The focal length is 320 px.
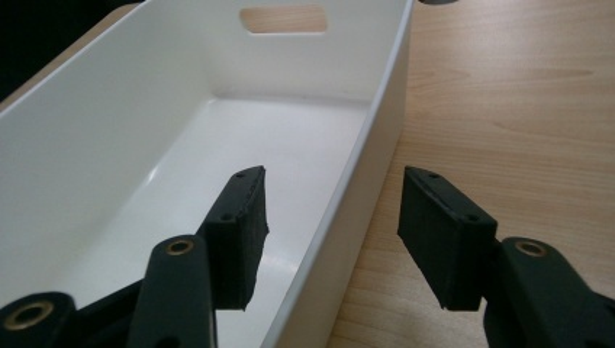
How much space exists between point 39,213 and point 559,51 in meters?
0.364

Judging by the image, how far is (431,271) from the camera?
85 mm

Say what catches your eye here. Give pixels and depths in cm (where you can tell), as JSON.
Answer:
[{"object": "light wood-grain tabletop", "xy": [522, 123], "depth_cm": 19.5}, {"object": "white rectangular plastic tub", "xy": [366, 180]}]

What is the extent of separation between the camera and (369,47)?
0.675 ft

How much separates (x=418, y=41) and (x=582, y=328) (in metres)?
0.269

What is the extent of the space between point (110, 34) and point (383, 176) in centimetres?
20.4

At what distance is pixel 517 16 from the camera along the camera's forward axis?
259 mm

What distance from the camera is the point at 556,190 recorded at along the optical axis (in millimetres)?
166

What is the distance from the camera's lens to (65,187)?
202 millimetres

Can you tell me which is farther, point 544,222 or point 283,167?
point 283,167

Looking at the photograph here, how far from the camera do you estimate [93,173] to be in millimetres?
216

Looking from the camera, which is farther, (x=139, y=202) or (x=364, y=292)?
(x=139, y=202)

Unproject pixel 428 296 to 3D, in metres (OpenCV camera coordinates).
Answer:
(0.059, 0.059, 0.151)

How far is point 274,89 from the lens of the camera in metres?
0.266

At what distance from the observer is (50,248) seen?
7.79 inches

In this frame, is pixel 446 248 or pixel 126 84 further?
pixel 126 84

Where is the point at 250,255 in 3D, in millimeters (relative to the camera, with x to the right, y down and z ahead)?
(-14, 21, 81)

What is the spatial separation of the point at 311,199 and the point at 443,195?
121 millimetres
